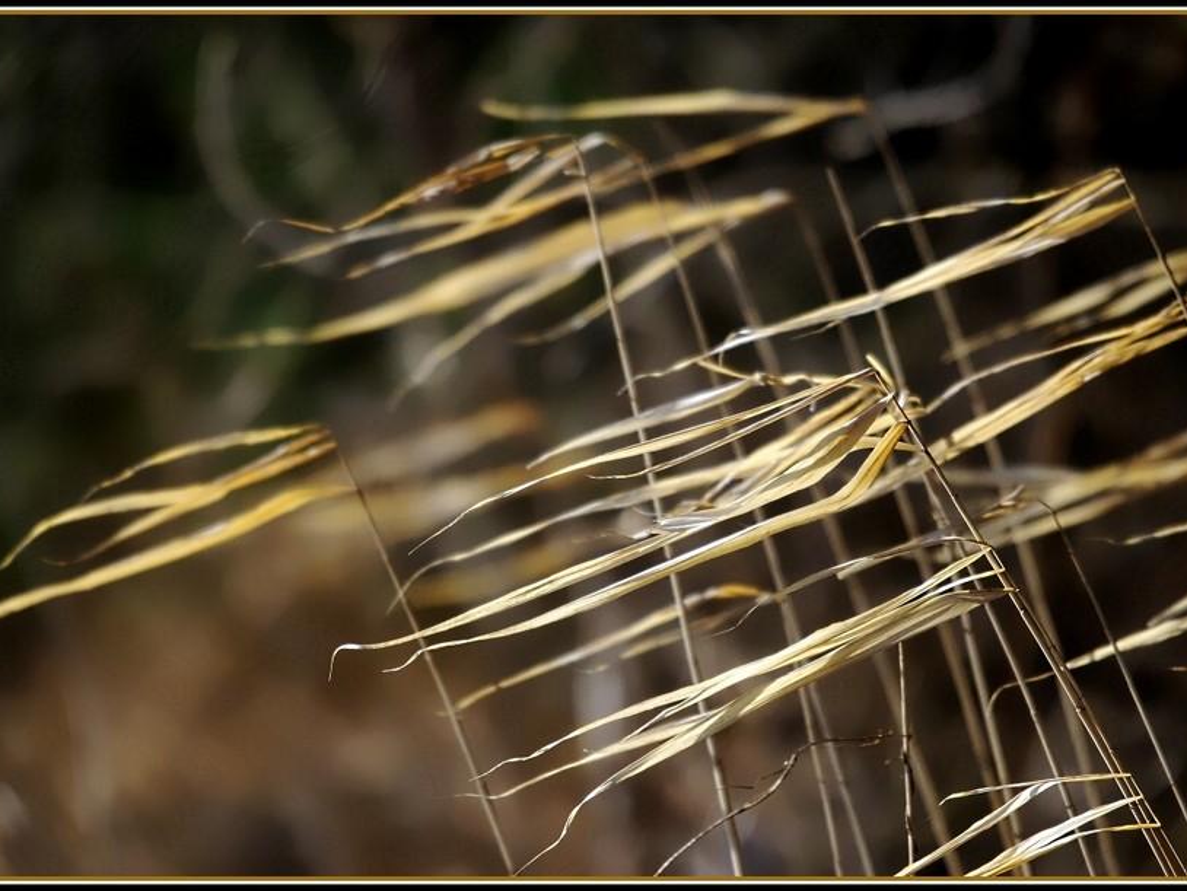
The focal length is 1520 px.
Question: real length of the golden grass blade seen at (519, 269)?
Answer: 6.9in

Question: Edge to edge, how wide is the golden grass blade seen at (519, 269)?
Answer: 0.4in

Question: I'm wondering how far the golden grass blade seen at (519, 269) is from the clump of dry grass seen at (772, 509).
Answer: 4.4in

